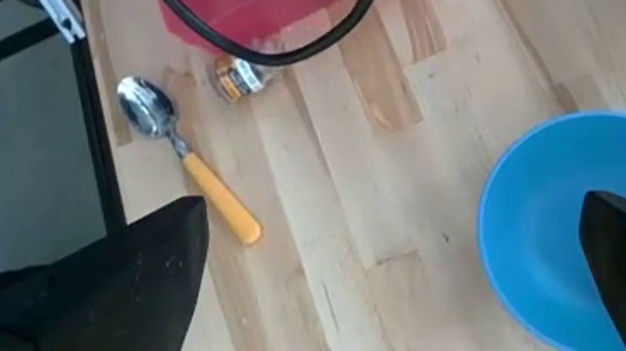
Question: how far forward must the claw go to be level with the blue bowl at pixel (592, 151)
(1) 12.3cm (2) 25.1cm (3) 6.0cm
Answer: 2

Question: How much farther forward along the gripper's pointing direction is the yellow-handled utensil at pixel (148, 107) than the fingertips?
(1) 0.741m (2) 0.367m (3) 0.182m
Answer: 2

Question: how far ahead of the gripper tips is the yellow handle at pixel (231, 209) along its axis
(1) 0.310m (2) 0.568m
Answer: 1

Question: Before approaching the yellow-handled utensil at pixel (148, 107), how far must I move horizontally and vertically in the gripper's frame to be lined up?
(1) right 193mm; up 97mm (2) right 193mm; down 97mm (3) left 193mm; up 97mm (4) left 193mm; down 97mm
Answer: 4

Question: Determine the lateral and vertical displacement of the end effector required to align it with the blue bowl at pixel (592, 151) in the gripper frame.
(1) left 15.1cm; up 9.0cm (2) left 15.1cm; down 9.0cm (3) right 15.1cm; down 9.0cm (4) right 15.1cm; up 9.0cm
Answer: 3

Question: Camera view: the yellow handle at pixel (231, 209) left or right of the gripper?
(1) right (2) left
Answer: 2

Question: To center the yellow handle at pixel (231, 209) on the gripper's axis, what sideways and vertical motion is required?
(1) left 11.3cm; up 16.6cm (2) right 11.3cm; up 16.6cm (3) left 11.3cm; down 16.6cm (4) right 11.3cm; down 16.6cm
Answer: 3

